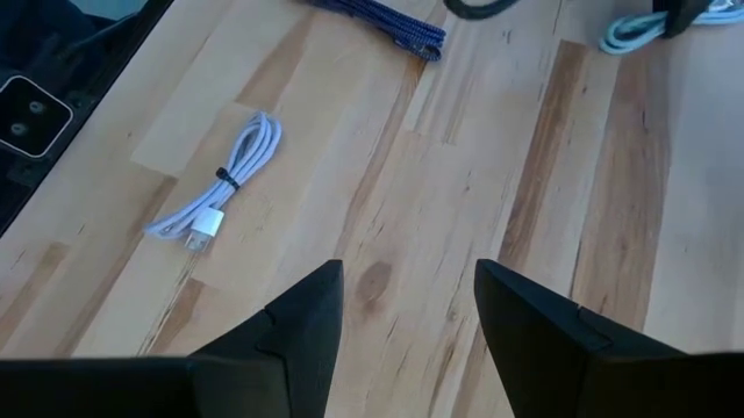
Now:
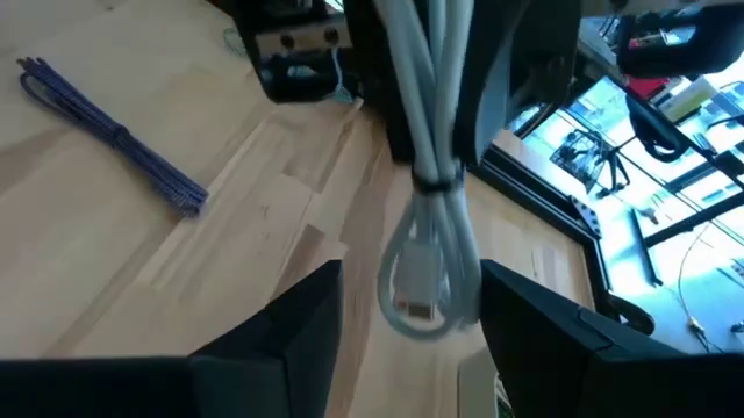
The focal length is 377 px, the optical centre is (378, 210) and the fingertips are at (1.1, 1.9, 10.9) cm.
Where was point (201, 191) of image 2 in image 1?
[437, 30]
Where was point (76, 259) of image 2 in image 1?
[351, 120]
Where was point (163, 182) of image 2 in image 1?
[399, 32]
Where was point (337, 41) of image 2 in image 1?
out of view
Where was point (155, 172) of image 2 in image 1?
[388, 21]
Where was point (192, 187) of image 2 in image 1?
[427, 27]
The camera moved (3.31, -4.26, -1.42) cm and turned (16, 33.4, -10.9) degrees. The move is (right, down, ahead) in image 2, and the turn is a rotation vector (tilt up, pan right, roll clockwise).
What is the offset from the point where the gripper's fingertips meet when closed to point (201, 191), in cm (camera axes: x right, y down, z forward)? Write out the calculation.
Same point in image 1: (437, 30)
Lens distortion: small
Without the rotation = (437, 30) rotated by (-16, -33.4, 10.9) degrees = (235, 134)
Parallax in y = 134 - 191 = -57 px
Pixels from centre = 134 - 210 = -76 px
Depth = (focal length × move down - pixels from centre × move ahead) / parallax = (377 × (-4.26) - (-76) × (-1.42)) / (-57) = (-1606.02 - 107.92) / (-57) = -1713.94 / (-57) = 30.1 cm
Right of the camera = (x - centre x) × depth / focal length = (201 - 378) × 30.1 / 377 = -14.1 cm
Down from the camera = (y - centre y) × depth / focal length = (191 - 210) × 30.1 / 377 = -1.5 cm
Offset = (right, down, depth) - fingertips = (-14.1, -1.5, 30.1) - (1.1, 1.9, 10.9) = (-15.2, -3.4, 19.2) cm
Would closing now pinch that exact spot? no
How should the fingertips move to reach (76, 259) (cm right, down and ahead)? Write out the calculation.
Same point in image 1: (351, 120)
Lens distortion: small
Without the rotation = (351, 120) rotated by (-16, -33.4, 10.9) degrees = (107, 193)
Parallax in y = 193 - 259 = -66 px
Pixels from centre = 193 - 210 = -17 px
Depth = (focal length × move down - pixels from centre × move ahead) / parallax = (377 × (-4.26) - (-17) × (-1.42)) / (-66) = (-1606.02 - 24.14) / (-66) = -1630.16 / (-66) = 24.7 cm
Right of the camera ≈ -20.1 cm
Down from the camera ≈ 3.3 cm
Offset = (right, down, depth) - fingertips = (-20.1, 3.3, 24.7) - (1.1, 1.9, 10.9) = (-21.2, 1.4, 13.8) cm
Would closing now pinch that exact spot? no
